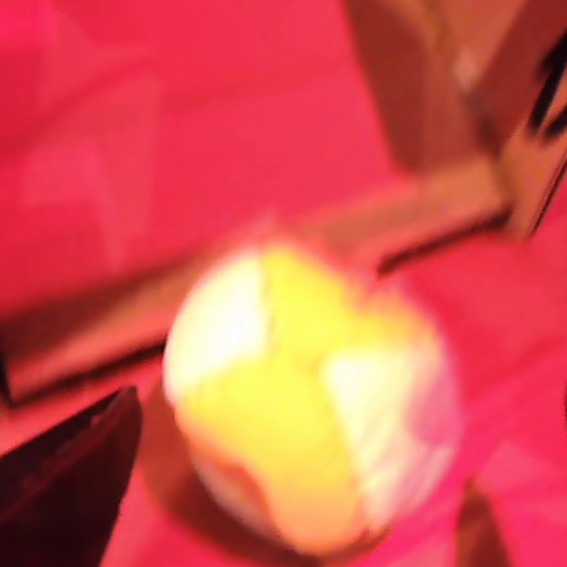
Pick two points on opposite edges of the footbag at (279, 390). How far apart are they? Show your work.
Physical size ≈ 5.5 cm
Edges: (169, 338), (447, 469)
Apparent size = sqrt((447 - 169)^2 + (469 - 338)^2) = 307 px
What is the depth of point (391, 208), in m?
0.185
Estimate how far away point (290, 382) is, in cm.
11.4
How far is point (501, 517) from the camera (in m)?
0.154
